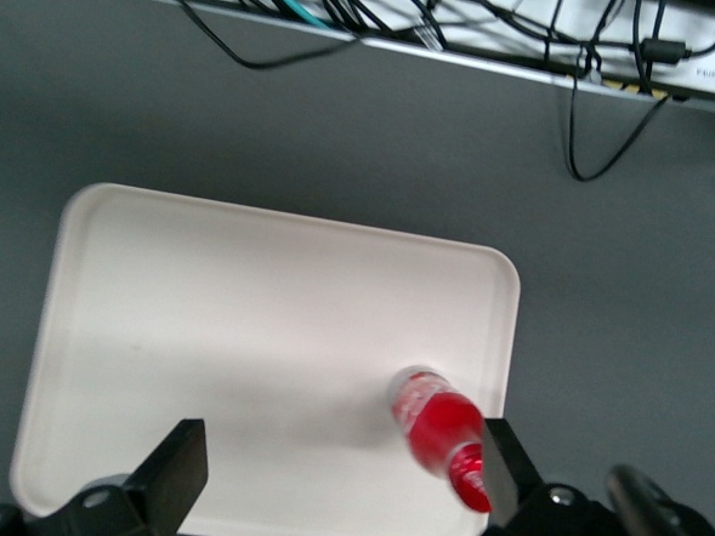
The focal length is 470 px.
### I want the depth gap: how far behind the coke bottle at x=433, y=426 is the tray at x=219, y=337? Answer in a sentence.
Depth-wise, the tray at x=219, y=337 exceeds the coke bottle at x=433, y=426 by 11.7 centimeters.

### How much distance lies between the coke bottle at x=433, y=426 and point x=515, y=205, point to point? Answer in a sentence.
A straight line from the coke bottle at x=433, y=426 to point x=515, y=205 would be 22.2 centimeters long.

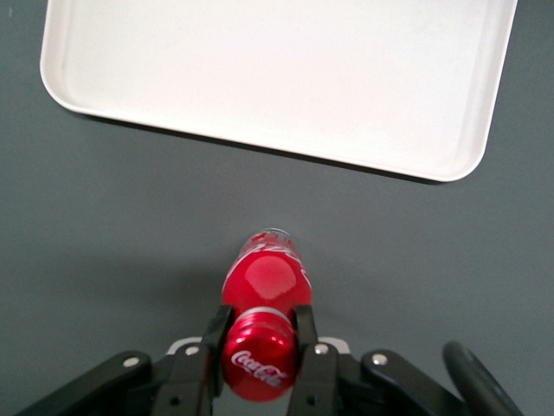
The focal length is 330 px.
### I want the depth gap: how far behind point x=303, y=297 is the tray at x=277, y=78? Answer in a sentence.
Depth-wise, the tray at x=277, y=78 exceeds point x=303, y=297 by 11.7 centimeters.

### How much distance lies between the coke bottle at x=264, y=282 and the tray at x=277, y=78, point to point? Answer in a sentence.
A straight line from the coke bottle at x=264, y=282 to the tray at x=277, y=78 would be 19.1 centimeters long.

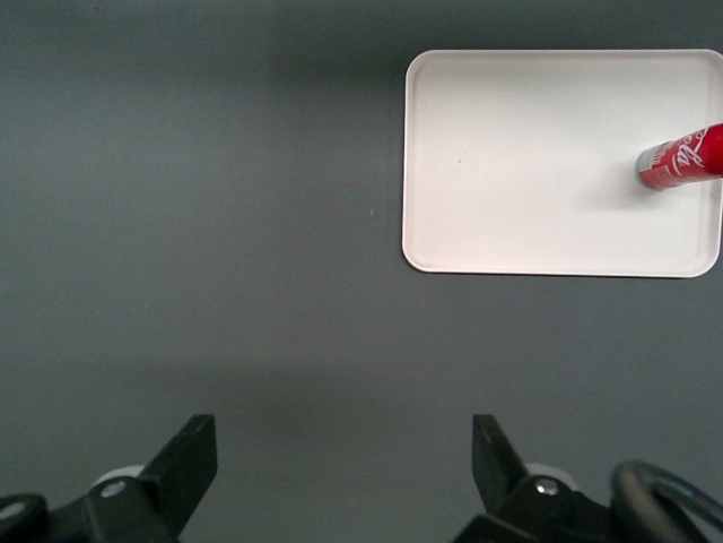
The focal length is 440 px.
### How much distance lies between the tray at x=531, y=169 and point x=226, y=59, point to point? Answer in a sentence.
A straight line from the tray at x=531, y=169 to point x=226, y=59 would be 40.1 centimeters long.

